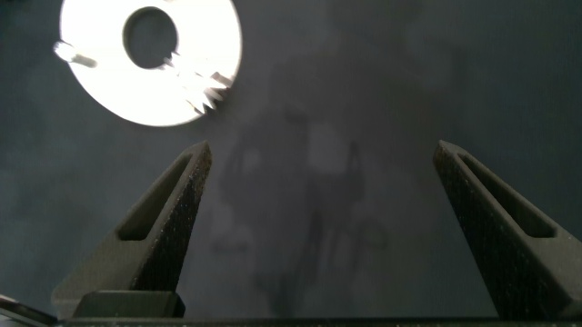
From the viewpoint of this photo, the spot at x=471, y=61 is twenty-five centimetres away.
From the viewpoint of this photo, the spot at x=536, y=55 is twenty-six centimetres away.
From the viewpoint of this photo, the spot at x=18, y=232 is twenty-six centimetres away.
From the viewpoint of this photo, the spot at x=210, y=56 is twenty-four centimetres away.
